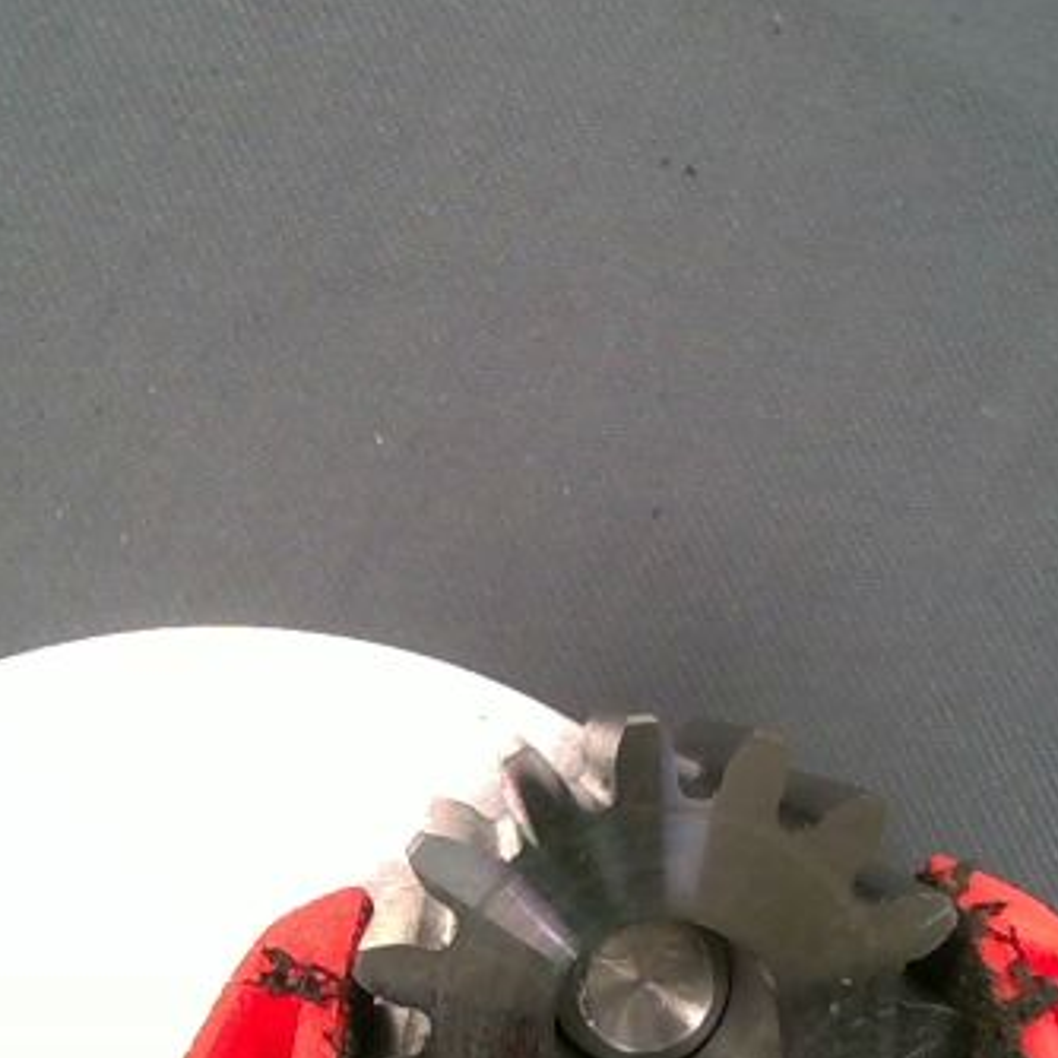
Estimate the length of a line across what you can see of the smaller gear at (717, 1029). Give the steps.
Physical size ≈ 3.9 cm
Edges: (383, 1039), (959, 1023)
Size in the image = √((959 − 383)² + (1039 − 1023)²) = 576 px
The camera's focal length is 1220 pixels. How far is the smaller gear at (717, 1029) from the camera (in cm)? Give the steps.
Depth = focal length × physical size ÷ size in the image = 1220 × 3.9 ÷ 576 = 8.3 cm
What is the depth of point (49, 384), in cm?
12.6
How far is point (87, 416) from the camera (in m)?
0.13
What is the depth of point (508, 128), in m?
0.13
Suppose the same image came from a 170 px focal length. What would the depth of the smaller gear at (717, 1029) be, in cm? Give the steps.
Depth = focal length × physical size ÷ size in the image = 170 × 3.9 ÷ 576 = 1.2 cm
